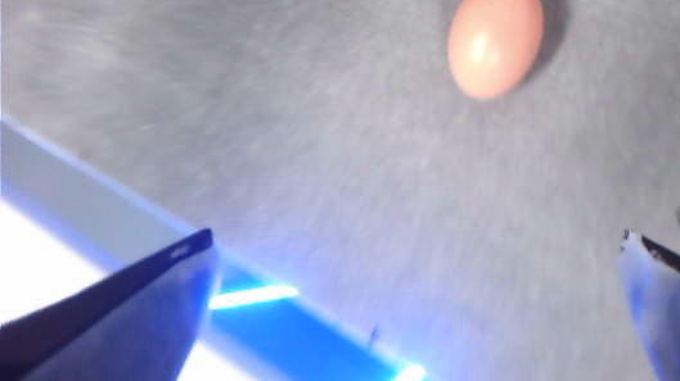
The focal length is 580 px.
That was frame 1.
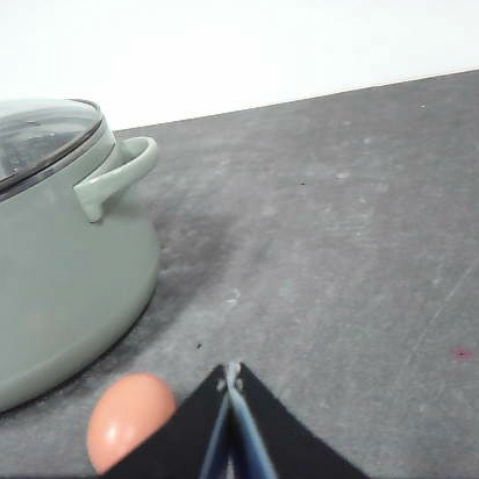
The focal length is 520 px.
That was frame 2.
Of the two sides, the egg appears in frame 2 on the left.
